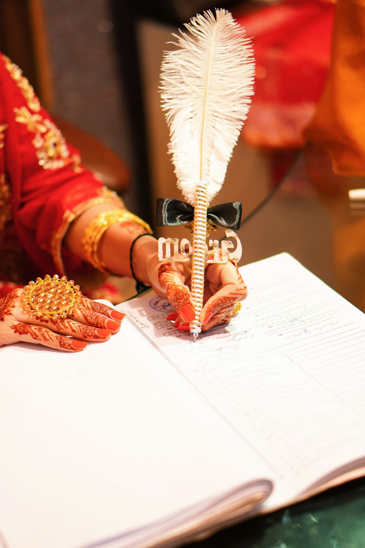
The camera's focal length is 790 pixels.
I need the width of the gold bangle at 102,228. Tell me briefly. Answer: The gold bangle at 102,228 has a width of 0.063 metres.
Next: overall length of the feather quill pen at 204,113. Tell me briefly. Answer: The longest measurement of the feather quill pen at 204,113 is around 0.271 metres.
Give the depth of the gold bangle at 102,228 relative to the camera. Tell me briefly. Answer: The camera sees the gold bangle at 102,228 at a depth of 0.811 metres.
